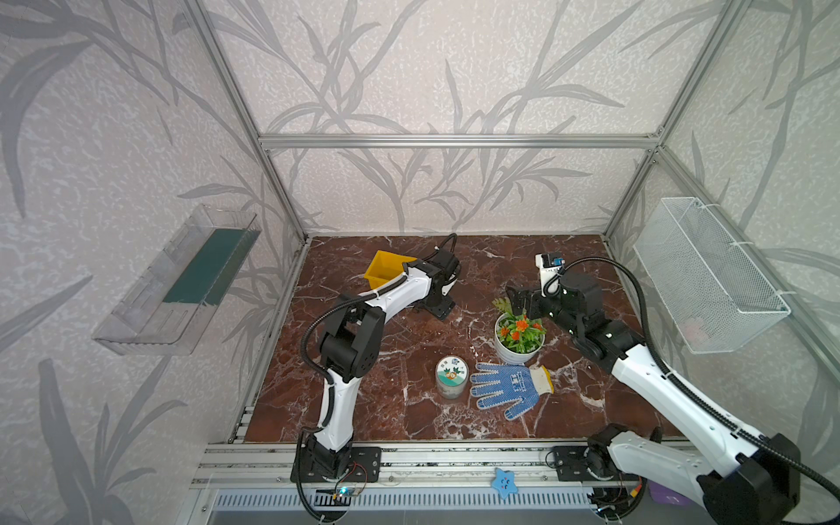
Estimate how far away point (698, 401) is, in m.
0.447
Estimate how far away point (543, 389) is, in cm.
86.4
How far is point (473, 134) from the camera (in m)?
0.973
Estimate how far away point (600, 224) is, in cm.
125.0
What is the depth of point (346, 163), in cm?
104.3
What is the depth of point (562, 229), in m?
1.281
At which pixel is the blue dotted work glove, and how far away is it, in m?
(504, 384), 0.874 m
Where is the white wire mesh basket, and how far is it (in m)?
(725, 302), 0.627 m
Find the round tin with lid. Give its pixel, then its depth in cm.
(452, 371), 81.1 cm
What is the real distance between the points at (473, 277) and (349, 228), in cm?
52.9
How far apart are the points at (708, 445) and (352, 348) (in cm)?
52.4
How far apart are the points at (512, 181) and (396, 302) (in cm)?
69.5
